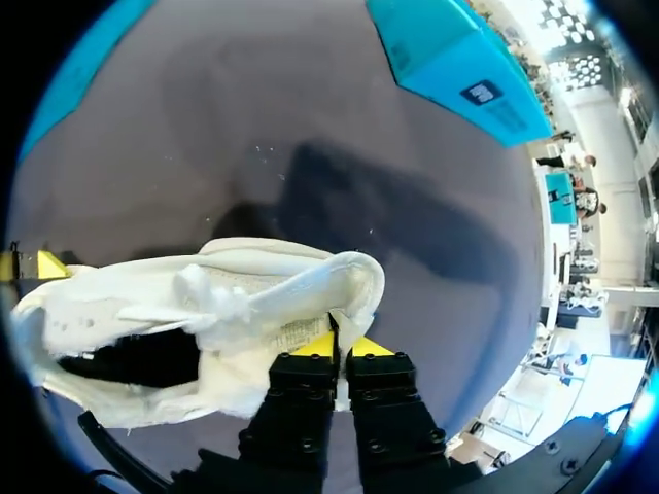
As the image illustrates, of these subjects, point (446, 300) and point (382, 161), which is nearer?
point (382, 161)

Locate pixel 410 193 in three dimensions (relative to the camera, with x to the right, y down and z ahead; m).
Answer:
(0.070, -0.062, 0.215)

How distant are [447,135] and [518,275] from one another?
34.9 centimetres

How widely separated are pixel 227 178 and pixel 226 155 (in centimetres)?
2.0

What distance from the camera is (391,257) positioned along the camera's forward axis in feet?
0.668

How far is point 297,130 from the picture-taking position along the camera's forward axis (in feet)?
0.532

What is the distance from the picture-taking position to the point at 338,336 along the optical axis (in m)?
0.113

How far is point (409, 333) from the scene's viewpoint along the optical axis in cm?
21.6

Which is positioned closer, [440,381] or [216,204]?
[216,204]

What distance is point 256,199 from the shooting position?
0.150 m

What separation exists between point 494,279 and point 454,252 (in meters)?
0.142

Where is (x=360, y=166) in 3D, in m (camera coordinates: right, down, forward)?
(0.016, -0.080, 0.189)

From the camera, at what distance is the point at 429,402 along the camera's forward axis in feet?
0.798

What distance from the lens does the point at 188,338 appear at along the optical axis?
0.111m

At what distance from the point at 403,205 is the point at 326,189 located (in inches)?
3.23

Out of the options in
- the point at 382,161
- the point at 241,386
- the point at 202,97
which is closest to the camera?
the point at 241,386

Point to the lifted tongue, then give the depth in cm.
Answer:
(298,327), 12.0 cm

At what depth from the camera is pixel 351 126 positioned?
0.606ft
